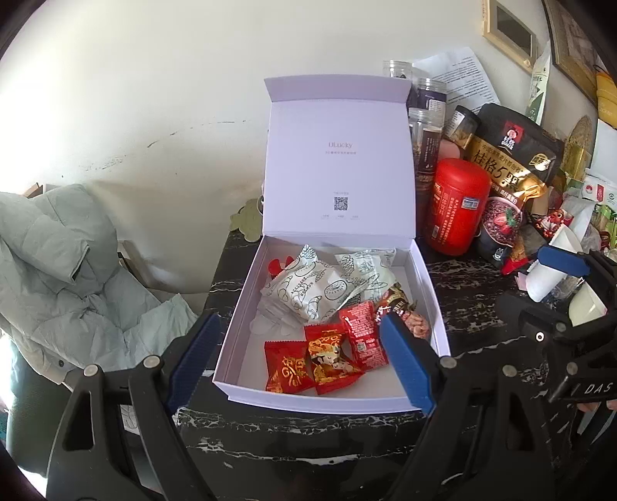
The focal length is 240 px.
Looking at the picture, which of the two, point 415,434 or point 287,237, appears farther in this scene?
point 287,237

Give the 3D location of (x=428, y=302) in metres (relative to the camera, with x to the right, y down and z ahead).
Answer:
(0.154, 0.067, 0.251)

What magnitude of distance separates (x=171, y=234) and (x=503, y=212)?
0.800 metres

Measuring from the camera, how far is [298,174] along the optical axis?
0.337m

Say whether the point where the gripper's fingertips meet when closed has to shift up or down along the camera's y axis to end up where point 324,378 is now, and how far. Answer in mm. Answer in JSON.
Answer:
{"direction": "down", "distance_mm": 101}

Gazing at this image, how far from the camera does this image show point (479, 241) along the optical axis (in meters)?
0.355

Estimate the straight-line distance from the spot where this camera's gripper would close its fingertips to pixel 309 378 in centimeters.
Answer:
12.4

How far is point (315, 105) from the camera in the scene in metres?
0.333

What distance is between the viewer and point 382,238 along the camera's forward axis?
0.326 metres

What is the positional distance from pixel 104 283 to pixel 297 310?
0.656 metres

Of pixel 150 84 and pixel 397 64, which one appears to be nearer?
pixel 397 64

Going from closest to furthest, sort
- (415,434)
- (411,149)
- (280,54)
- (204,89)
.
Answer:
(415,434), (411,149), (280,54), (204,89)

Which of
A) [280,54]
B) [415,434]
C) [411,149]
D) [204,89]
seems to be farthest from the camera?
[204,89]

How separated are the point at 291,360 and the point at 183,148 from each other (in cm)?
49.9

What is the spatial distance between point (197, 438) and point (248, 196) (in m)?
0.500

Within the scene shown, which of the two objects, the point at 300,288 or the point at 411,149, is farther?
the point at 411,149

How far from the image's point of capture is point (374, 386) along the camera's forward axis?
21.6 centimetres

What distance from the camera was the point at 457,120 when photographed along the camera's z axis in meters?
0.339

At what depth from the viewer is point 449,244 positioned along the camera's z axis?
34.8cm

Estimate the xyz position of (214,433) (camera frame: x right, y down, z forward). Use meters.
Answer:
(-0.091, 0.198, 0.180)

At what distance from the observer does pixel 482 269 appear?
33.3cm

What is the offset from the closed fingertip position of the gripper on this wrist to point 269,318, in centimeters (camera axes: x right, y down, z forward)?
(-3.9, 5.4, 15.1)

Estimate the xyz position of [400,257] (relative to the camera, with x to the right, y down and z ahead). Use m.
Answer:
(0.153, 0.016, 0.340)

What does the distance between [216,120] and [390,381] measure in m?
0.551

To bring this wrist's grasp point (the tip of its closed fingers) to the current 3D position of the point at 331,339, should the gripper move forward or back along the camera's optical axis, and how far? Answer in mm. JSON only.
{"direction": "forward", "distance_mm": 109}

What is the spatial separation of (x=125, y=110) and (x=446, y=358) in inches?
27.09

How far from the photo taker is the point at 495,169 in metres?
0.301
